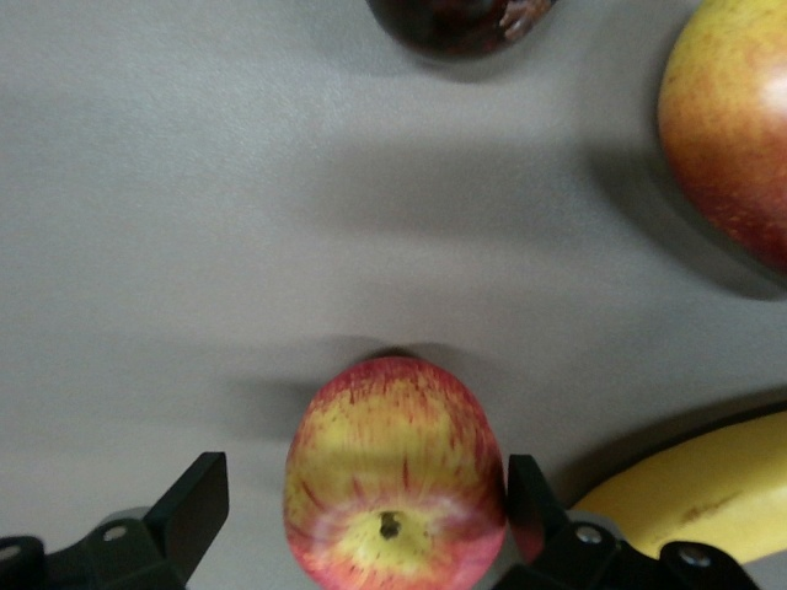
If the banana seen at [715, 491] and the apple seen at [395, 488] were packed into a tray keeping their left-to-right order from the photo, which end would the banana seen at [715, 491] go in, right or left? right
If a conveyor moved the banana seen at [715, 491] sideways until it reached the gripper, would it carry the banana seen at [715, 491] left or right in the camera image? left
